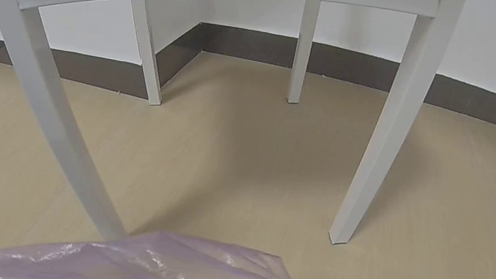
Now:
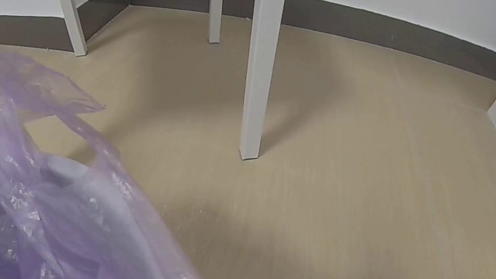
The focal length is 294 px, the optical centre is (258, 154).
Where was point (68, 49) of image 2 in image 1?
[143, 96]
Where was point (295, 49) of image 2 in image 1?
[370, 111]
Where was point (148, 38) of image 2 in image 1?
[224, 92]
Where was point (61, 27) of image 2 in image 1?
[138, 74]
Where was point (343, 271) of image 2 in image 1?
out of view
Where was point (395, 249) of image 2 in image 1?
out of view
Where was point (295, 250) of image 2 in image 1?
out of view
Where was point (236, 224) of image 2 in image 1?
out of view
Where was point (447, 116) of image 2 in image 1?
out of view
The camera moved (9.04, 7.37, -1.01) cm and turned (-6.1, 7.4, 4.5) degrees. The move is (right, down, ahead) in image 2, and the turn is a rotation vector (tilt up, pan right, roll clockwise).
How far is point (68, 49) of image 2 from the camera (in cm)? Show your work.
Match in image 1: (143, 96)
Lens distortion: too large to triangulate
Depth by eye ≈ 61.6 cm
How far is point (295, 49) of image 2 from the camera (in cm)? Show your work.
Match in image 1: (370, 111)
Lens distortion: too large to triangulate
Depth by eye ≈ 71.1 cm
